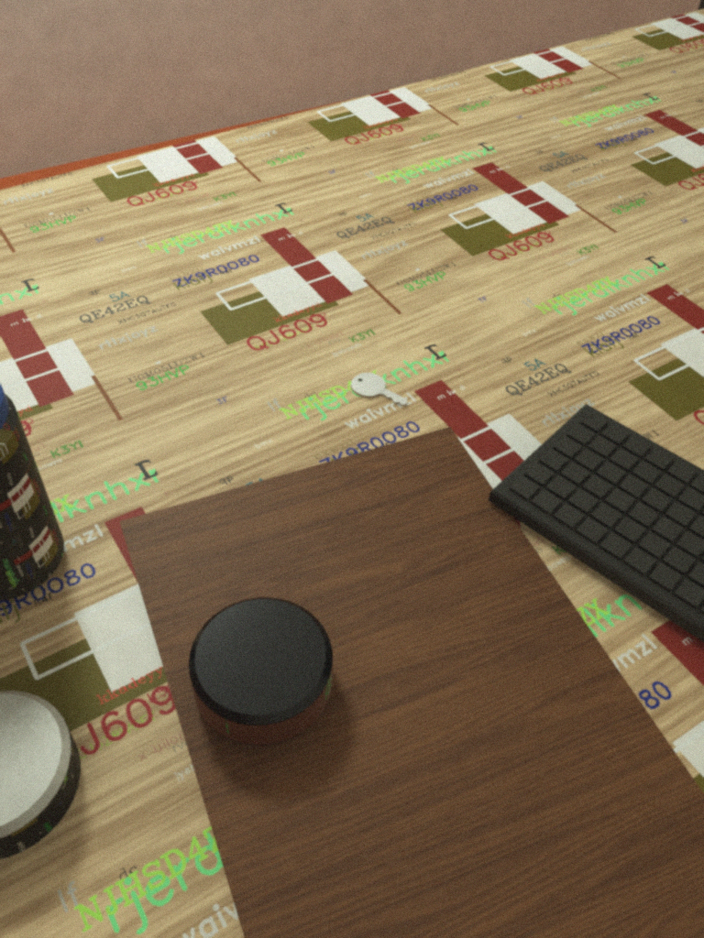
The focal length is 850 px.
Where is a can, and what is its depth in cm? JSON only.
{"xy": [261, 670], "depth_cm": 49.5}
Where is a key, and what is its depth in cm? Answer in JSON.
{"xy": [374, 387], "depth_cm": 71.1}
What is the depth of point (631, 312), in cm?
79.4
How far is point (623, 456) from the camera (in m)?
0.64
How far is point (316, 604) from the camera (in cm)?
56.8
